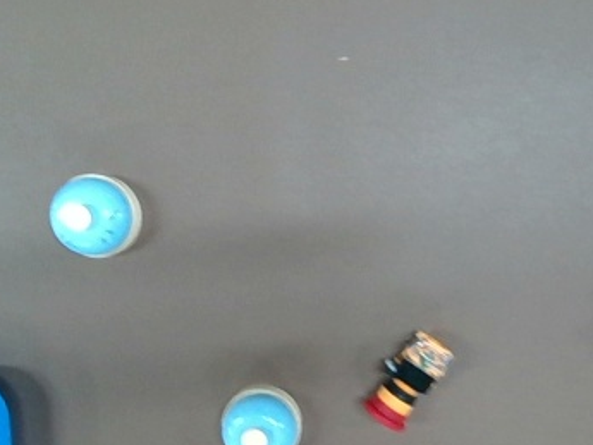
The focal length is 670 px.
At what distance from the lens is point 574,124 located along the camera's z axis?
19.68 inches

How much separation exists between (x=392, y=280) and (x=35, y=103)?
309 mm

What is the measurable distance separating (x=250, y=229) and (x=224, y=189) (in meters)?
0.04

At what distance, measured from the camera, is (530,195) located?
507 millimetres

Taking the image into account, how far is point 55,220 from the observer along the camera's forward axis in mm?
519

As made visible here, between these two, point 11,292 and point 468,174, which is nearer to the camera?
point 468,174

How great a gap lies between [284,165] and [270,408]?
0.19 meters

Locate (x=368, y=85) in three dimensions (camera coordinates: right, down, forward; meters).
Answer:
(0.056, -0.104, 0.520)

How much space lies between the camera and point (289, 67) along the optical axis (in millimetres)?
527

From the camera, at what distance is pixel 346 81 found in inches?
20.55

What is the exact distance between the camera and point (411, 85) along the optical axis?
1.690 feet

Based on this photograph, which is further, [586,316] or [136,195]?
[136,195]

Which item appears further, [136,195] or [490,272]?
[136,195]

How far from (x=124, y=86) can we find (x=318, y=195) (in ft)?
0.56

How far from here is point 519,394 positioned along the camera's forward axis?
51.6 centimetres

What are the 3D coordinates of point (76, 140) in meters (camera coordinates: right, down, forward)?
(-0.168, -0.062, 0.552)

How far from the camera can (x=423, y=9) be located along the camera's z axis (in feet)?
1.68

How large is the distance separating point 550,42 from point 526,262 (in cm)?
16.9

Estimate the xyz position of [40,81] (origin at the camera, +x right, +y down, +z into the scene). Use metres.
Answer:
(-0.194, -0.106, 0.553)

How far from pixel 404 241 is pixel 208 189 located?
159 millimetres

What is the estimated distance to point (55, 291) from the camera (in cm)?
56.1
